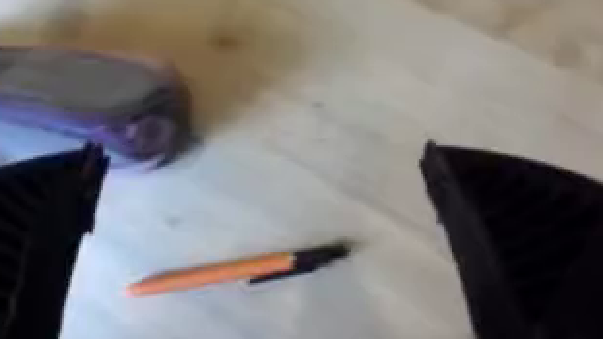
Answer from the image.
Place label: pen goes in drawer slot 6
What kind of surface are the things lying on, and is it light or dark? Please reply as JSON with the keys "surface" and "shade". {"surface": "flat tabletop-like surface", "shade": "light"}
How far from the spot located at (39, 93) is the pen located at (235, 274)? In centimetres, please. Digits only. 16.4
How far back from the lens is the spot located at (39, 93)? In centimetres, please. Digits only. 40.2
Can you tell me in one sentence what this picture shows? A slightly blurry view between two black gripper fingers shows an orange pen with a black end and a grey and purple object resting on a pale surface.
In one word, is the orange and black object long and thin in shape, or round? Long
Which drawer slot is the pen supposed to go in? The pen should go in drawer slot 6.
